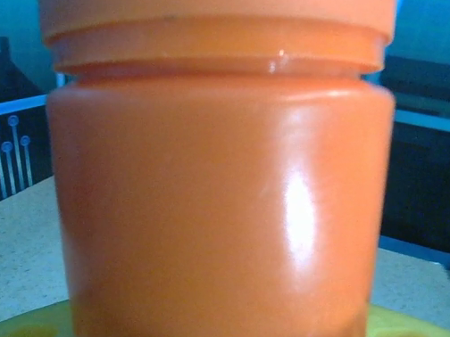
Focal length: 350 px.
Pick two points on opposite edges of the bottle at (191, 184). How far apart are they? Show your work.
True size ≈ 5.2 cm
Endpoints: (56, 184), (384, 184)
Size in the image = 384 - 56 = 328 px
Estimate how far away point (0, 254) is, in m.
0.450
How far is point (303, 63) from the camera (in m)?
0.046
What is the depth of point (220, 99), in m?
0.043
